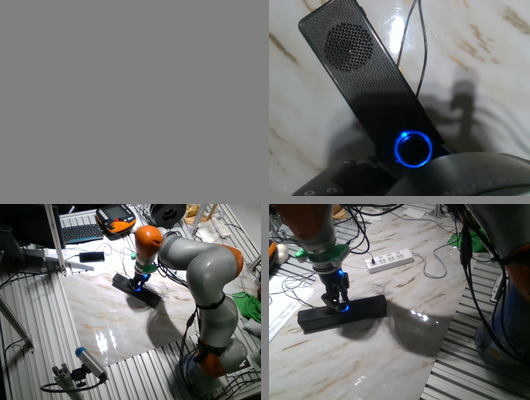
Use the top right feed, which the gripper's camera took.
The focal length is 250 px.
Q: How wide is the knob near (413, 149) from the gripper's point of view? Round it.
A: 4 centimetres
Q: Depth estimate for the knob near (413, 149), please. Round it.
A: 23 centimetres
